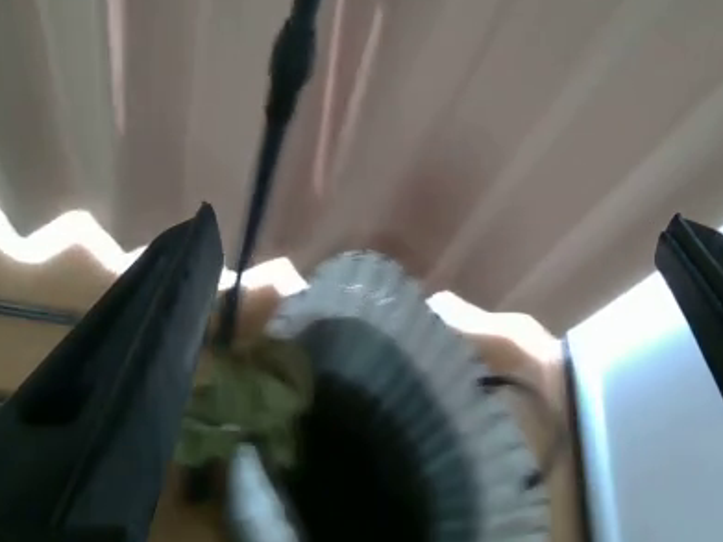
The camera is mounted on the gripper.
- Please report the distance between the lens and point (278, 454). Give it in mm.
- around 629 millimeters
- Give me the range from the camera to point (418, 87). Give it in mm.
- around 818 millimeters
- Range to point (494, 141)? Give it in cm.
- around 91.2 centimeters
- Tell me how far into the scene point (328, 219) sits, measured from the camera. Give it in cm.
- around 107.9 centimeters
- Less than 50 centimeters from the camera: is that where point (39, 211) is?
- no
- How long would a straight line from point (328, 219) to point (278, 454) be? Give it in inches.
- around 20.9 inches
